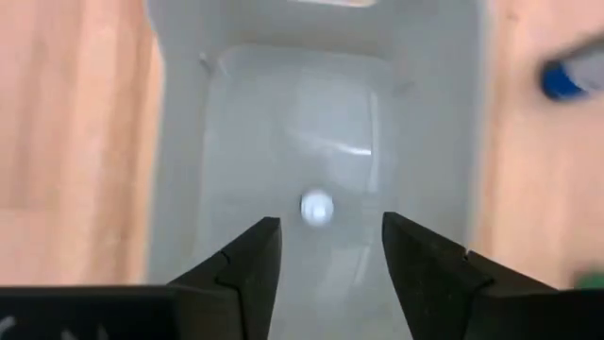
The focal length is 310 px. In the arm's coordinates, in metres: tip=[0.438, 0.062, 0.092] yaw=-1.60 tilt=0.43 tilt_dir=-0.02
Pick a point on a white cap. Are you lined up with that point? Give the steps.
White cap: pixel (317, 202)
Spot straight below the gripper: (325, 214)
Error right in the picture ≈ -0.004 m
Error up in the picture ≈ 0.006 m
Picture right, in the arm's axes = (cos(yaw), sin(yaw)) = (cos(-1.60), sin(-1.60)) = (-0.029, -1.000)
Picture up, in the arm's axes = (-sin(yaw), cos(yaw)) = (1.000, -0.029)
Move = error right · picture right + error up · picture up = -0.004 · (-0.029, -1.000) + 0.006 · (1.000, -0.029) = (0.006, 0.004) m
New position = tip + move = (0.438, 0.062) + (0.006, 0.004) = (0.444, 0.066) m
Length of the move = √(0.006² + 0.004²) = 0.007 m
Lined up (within 0.02 m)? 0.007 < 0.02, so yes
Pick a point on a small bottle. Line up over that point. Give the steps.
Small bottle: pixel (573, 74)
Spot straight below the gripper: (325, 214)
Error right in the picture ≈ 0.146 m
Error up in the picture ≈ 0.080 m
Picture right, in the arm's axes = (cos(yaw), sin(yaw)) = (cos(-1.60), sin(-1.60)) = (-0.029, -1.000)
Picture up, in the arm's axes = (-sin(yaw), cos(yaw)) = (1.000, -0.029)
Move = error right · picture right + error up · picture up = 0.146 · (-0.029, -1.000) + 0.080 · (1.000, -0.029) = (0.076, -0.148) m
New position = tip + move = (0.438, 0.062) + (0.076, -0.148) = (0.514, -0.086) m
Length of the move = √(0.076² + (-0.148)²) = 0.166 m
Lined up before moving (within 0.02 m)? 0.166 ≥ 0.02, so no
